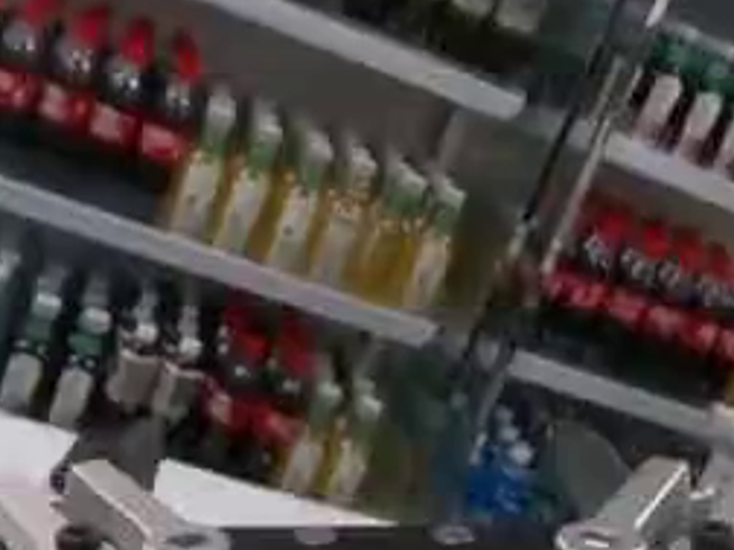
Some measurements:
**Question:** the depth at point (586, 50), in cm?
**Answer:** about 127.9 cm

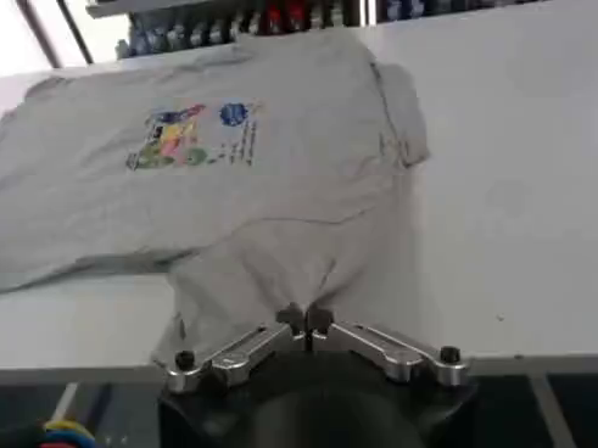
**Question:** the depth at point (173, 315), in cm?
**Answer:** about 30.1 cm

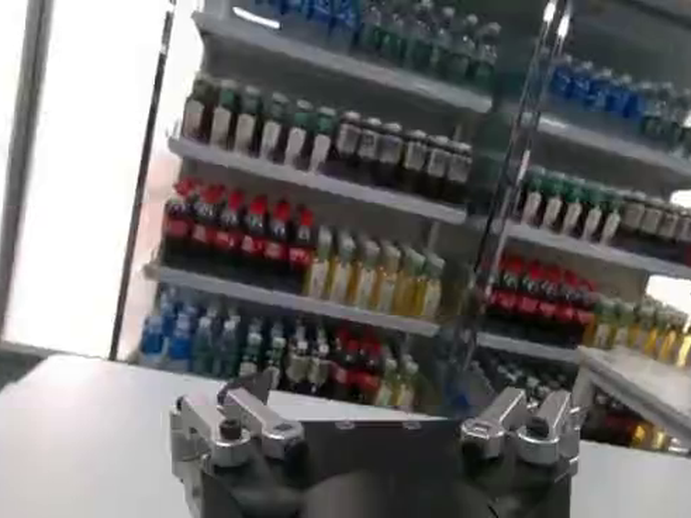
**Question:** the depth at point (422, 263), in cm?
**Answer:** about 143.1 cm

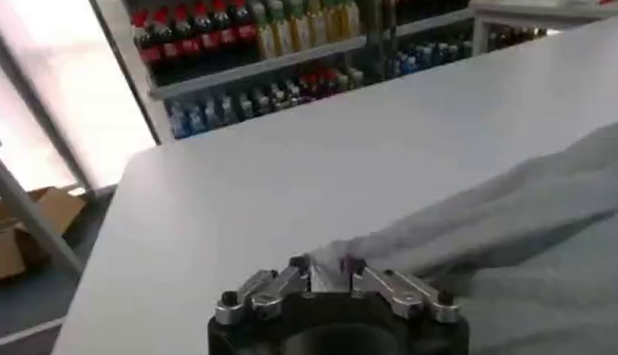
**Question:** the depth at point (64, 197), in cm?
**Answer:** about 175.2 cm

